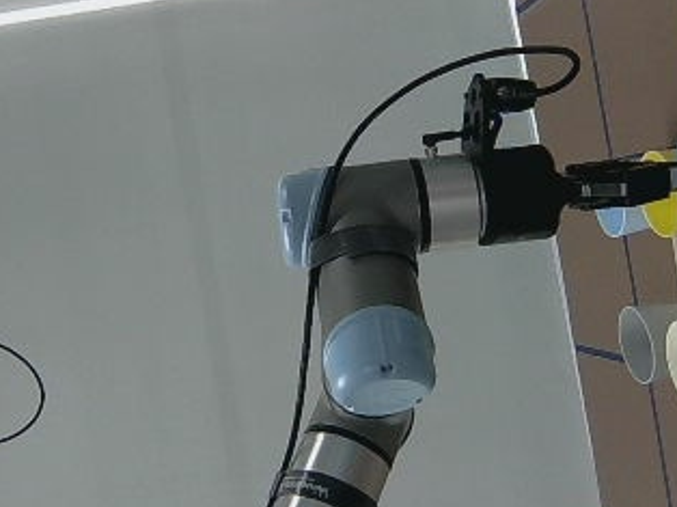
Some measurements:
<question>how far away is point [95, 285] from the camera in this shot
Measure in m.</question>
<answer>2.379 meters.</answer>
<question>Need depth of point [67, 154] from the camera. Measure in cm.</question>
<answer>236.6 centimeters.</answer>
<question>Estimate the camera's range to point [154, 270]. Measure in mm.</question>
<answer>2388 millimeters.</answer>
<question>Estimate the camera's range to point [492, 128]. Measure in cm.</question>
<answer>77.2 centimeters.</answer>
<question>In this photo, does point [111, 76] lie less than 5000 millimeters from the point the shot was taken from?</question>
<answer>Yep.</answer>
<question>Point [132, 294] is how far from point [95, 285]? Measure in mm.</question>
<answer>91 millimeters.</answer>
